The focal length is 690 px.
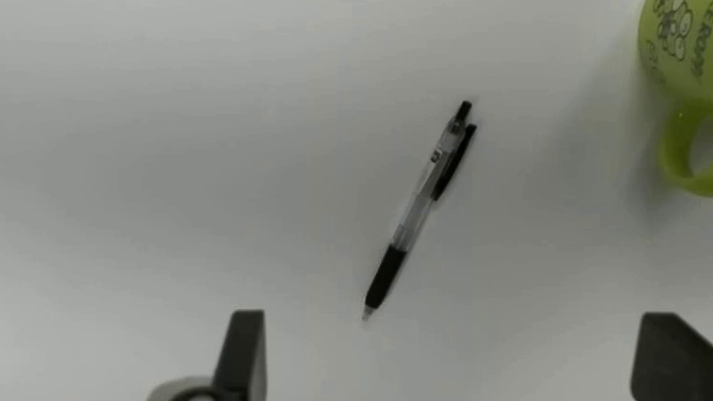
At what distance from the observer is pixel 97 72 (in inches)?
14.43

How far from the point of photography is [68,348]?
16.45 inches

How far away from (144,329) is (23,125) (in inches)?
5.40

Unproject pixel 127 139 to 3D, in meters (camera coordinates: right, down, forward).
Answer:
(-0.126, -0.033, 0.378)

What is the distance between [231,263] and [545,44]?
20.9cm

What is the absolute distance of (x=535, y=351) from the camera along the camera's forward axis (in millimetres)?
422

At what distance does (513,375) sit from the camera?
42.7cm

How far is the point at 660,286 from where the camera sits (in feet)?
1.343

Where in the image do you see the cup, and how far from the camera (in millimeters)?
(708,26), 280 millimeters

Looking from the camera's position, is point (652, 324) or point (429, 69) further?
point (429, 69)

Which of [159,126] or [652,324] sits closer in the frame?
[652,324]

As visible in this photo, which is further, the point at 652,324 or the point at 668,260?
the point at 668,260

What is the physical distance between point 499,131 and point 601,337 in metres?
0.145

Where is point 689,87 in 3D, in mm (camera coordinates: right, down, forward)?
(143, -48, 309)

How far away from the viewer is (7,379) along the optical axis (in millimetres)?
425

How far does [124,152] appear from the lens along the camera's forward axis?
14.98 inches

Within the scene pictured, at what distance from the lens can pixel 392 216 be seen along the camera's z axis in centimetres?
39.5

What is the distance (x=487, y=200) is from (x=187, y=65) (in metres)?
0.180
